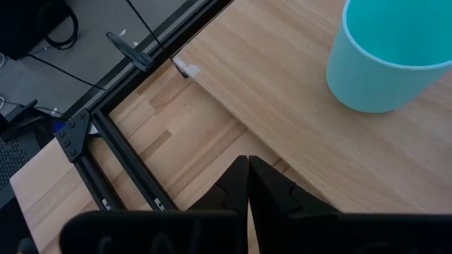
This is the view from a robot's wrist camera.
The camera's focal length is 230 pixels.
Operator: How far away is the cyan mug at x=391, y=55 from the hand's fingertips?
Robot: 20.6 centimeters
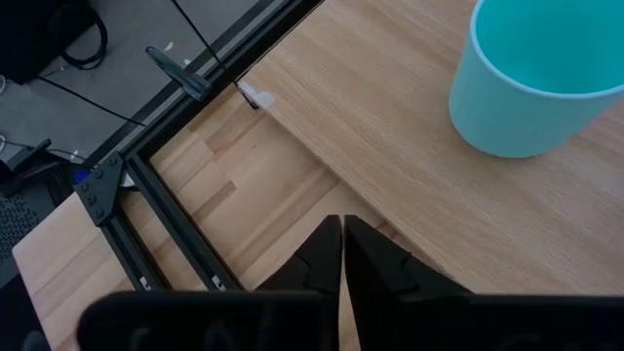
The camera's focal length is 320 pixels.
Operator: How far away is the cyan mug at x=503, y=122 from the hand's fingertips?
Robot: 13.4 centimeters
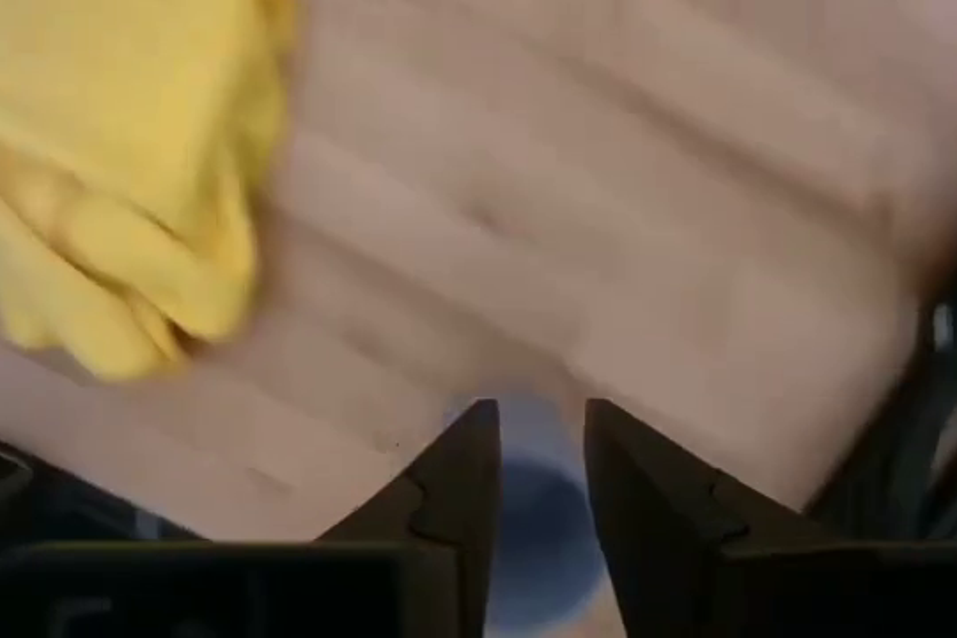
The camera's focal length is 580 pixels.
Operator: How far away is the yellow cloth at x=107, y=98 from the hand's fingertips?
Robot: 26.1 centimeters
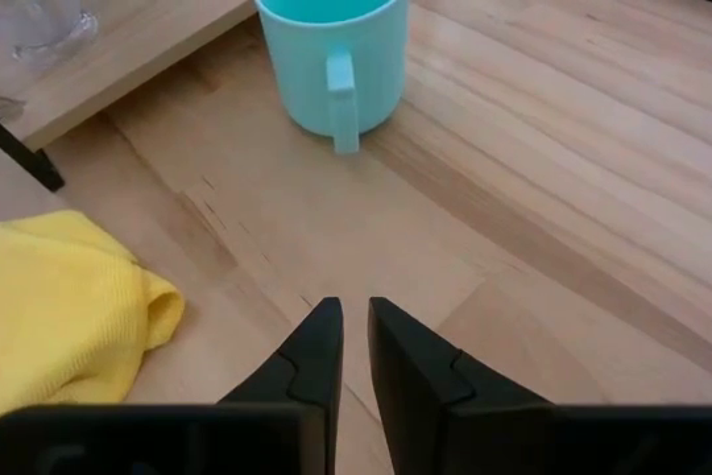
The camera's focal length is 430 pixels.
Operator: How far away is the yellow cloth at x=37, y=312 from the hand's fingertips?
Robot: 18.1 centimeters
